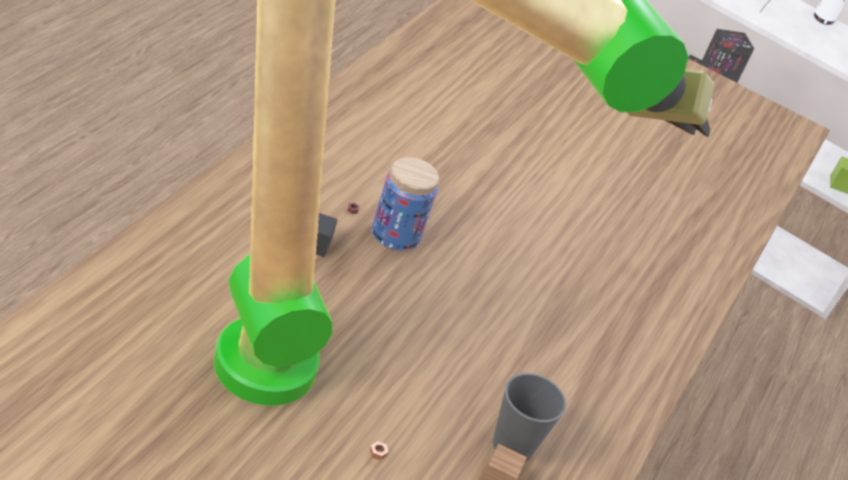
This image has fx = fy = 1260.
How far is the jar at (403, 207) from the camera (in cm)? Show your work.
True size ≈ 13.7 cm
Endpoints: (390, 248), (420, 159)
Size in pixels = √((420 − 390)² + (248 − 159)²) = 94 px
Depth = focal length × true size ÷ size in pixels = 1260 × 13.7 ÷ 94 = 183.6 cm
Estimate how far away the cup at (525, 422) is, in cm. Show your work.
True size ≈ 10.0 cm
Endpoints: (514, 451), (543, 377)
Size in pixels = √((543 − 514)² + (451 − 377)²) = 79 px
Depth = focal length × true size ÷ size in pixels = 1260 × 10.0 ÷ 79 = 159.5 cm
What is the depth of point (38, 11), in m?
3.378
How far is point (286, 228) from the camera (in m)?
1.397
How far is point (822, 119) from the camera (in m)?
3.859
